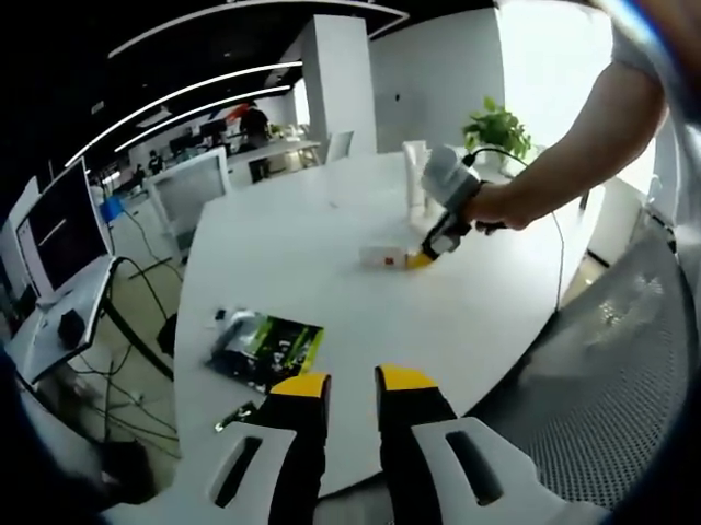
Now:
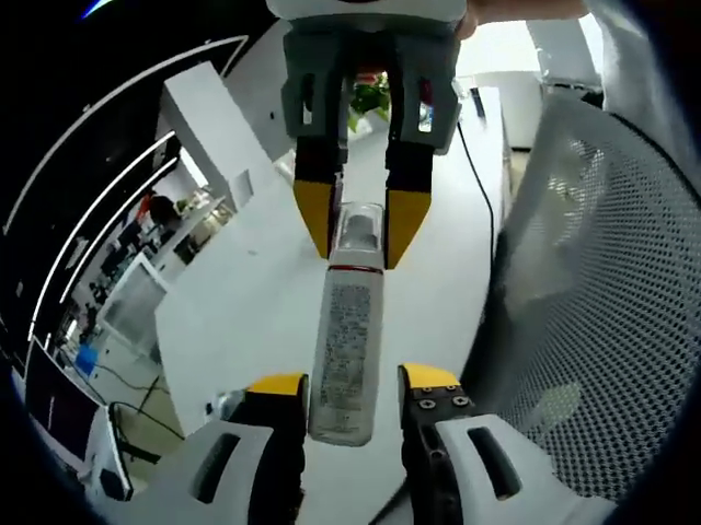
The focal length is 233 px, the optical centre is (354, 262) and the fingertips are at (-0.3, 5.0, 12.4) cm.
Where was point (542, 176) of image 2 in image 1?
[600, 295]
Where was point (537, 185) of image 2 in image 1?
[593, 299]
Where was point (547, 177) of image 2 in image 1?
[603, 298]
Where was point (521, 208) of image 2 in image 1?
[576, 307]
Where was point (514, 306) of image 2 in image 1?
[530, 375]
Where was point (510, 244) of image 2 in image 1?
[556, 327]
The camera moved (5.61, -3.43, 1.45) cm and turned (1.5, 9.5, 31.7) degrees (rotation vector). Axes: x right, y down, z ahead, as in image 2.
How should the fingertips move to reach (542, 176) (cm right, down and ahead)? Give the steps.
Same point in image 1: (600, 295)
Lens distortion: too large to triangulate
Depth ~ 18.3 cm
Right of the camera ~ 21.0 cm
Down from the camera ~ -9.6 cm
From the fingertips = (right, down, depth) - fingertips = (21.0, -9.6, 18.3) - (-0.3, 5.0, 12.4) = (21.3, -14.6, 5.9) cm
Would the fingertips close on that exact spot? no
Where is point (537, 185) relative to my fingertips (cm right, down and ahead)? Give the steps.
Same point in image 1: (593, 299)
Lens distortion: too large to triangulate
Depth ~ 19.6 cm
Right of the camera ~ 21.0 cm
Down from the camera ~ -8.9 cm
From the fingertips = (right, down, depth) - fingertips = (21.0, -8.9, 19.6) - (-0.3, 5.0, 12.4) = (21.3, -13.9, 7.2) cm
Would the fingertips close on that exact spot? no
